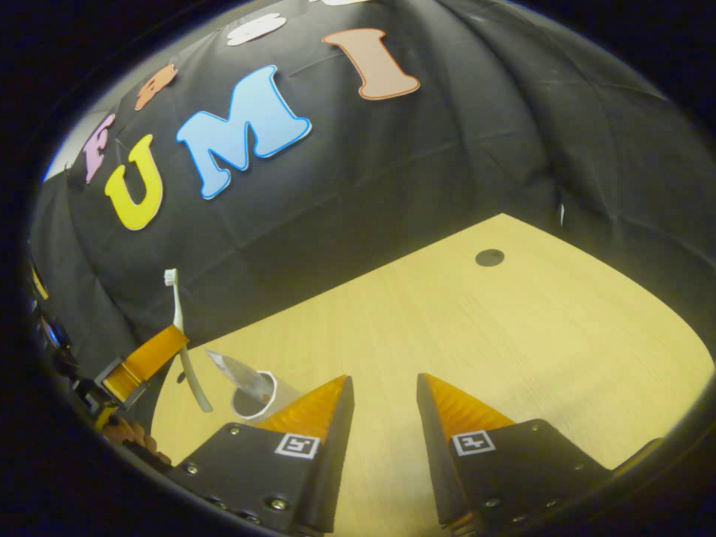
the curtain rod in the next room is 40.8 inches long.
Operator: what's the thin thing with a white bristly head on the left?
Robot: it looks like a toothbrush.
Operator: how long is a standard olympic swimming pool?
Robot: an olympic swimming pool is 50 meters long.
Operator: What distance is point (x=411, y=331) from the camera at?
Robot: approximately 34.0 centimeters
Operator: What's the distance from my viewpoint to the black cloth wall at (x=503, y=134)?
Robot: approximately 43.6 centimeters
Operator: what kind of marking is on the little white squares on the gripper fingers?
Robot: they have black and white square tag patterns, like fiducial markers.
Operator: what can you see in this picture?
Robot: there's a light wood table, a toothbrush, a white cup with something pointed in it, orange-tipped grippers, and colourful letters on a black cloth.
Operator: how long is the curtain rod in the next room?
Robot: 40.8 inches
